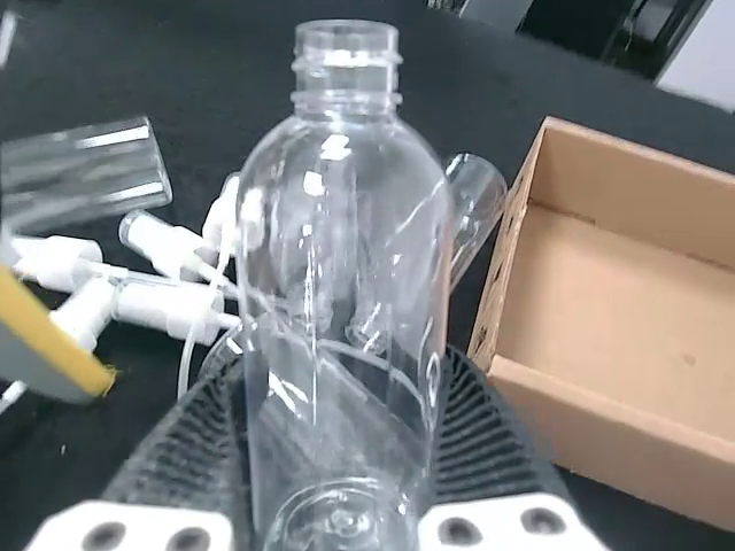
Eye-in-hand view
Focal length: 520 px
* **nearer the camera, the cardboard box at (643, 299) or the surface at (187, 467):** surface at (187, 467)
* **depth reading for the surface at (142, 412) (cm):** 21.5
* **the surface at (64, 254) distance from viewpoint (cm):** 23.8
